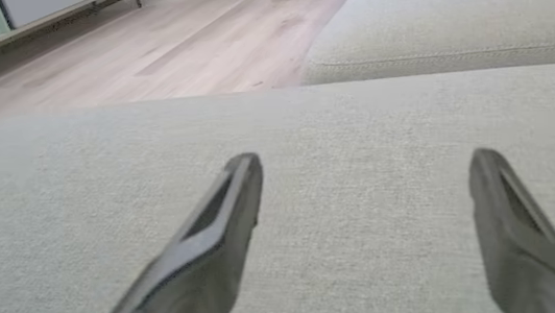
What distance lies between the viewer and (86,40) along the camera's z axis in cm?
270.9

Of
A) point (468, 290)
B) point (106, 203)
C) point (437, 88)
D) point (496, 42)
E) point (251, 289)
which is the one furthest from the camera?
point (496, 42)

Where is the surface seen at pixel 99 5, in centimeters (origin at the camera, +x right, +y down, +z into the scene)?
(-109.5, -94.5, 335.9)

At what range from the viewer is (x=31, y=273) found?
0.327m

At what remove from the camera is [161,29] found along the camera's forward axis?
2540 millimetres

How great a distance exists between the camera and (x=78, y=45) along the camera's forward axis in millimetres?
2611

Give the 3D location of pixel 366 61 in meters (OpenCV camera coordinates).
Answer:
(0.116, -0.125, 0.657)

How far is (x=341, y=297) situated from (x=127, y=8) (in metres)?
3.248

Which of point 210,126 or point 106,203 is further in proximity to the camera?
point 210,126

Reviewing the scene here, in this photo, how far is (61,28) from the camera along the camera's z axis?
10.080 ft

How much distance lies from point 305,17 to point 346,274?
2.058m

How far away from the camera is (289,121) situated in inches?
16.46

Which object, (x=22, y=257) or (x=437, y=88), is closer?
(x=22, y=257)

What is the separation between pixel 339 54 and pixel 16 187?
41.0cm

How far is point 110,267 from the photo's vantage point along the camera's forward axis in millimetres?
310

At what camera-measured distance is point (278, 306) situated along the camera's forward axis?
251 mm

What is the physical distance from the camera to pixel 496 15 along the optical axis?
0.624 metres

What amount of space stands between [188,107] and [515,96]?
0.301 m

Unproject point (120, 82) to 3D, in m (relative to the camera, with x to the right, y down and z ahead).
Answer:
(-0.556, -0.268, 1.946)

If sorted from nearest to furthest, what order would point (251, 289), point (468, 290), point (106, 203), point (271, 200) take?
point (468, 290), point (251, 289), point (271, 200), point (106, 203)

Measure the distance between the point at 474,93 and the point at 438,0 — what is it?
35.8 centimetres

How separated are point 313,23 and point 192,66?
20.70 inches

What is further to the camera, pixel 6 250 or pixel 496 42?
pixel 496 42
